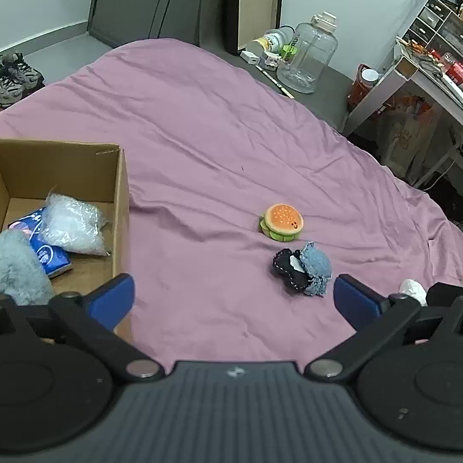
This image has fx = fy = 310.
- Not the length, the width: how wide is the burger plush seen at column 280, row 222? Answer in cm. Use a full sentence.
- From the image, the width of the burger plush seen at column 280, row 222 is estimated at 5.2 cm.
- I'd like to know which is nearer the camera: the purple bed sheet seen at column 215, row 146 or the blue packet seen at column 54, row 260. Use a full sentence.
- Of the purple bed sheet seen at column 215, row 146 and the blue packet seen at column 54, row 260, the one in front from the camera's view is the blue packet.
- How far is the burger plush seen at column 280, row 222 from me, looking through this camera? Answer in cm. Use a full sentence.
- The range from the camera to the burger plush seen at column 280, row 222 is 38.9 cm.
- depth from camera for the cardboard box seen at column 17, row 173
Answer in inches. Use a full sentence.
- Looking through the camera, the cardboard box seen at column 17, row 173 is about 11.2 in away.
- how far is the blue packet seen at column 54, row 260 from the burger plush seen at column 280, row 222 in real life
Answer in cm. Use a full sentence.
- A straight line from the burger plush seen at column 280, row 222 to the blue packet seen at column 54, row 260 would be 26.6 cm long.
